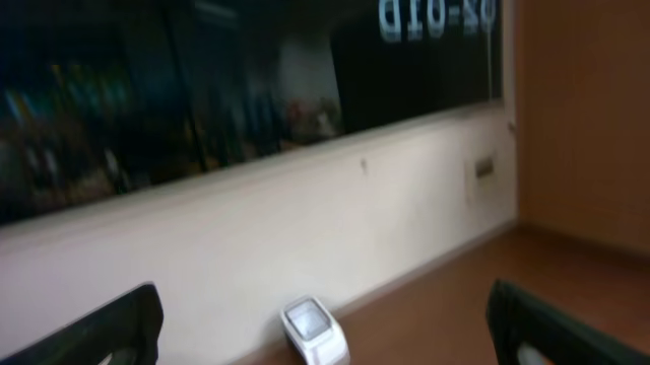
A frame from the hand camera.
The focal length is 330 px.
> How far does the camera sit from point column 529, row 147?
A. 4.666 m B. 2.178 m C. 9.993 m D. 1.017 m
D
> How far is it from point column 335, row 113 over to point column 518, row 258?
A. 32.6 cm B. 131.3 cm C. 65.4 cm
C
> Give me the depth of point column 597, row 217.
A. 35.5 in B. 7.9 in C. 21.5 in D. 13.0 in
A
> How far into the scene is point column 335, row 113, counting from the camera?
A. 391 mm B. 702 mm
B
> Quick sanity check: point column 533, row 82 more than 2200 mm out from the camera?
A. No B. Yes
A
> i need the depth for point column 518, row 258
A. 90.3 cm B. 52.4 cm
A
